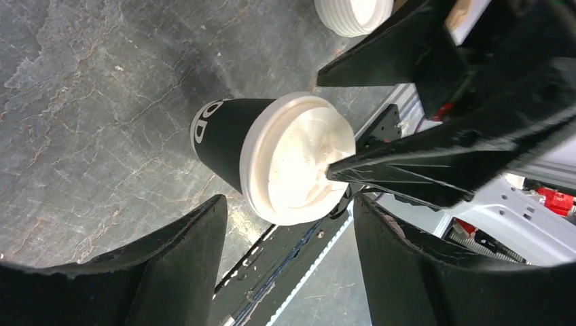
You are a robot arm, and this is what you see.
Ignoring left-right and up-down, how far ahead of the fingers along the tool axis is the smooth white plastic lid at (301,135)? 1.7 in
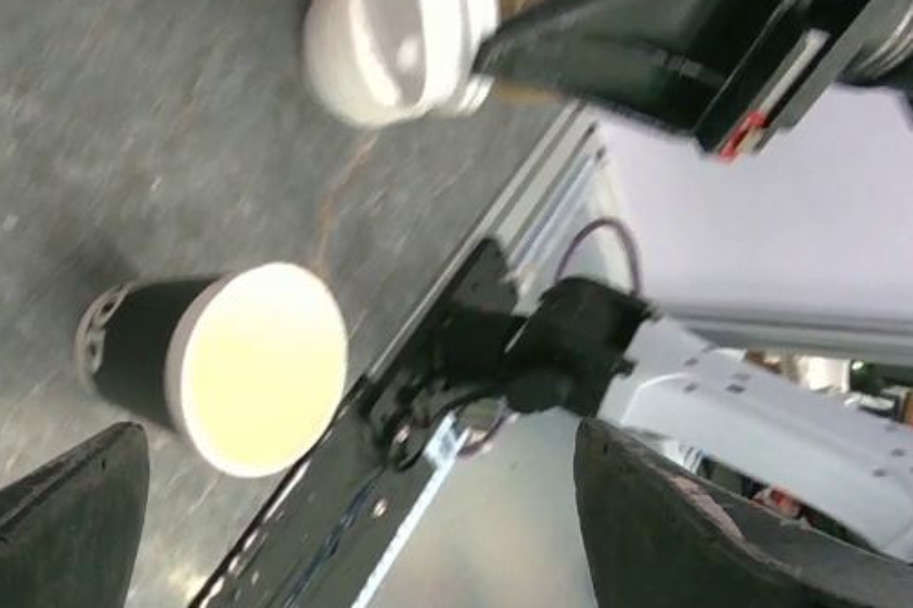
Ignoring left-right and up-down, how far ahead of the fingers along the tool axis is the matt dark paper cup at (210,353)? 4.3 in
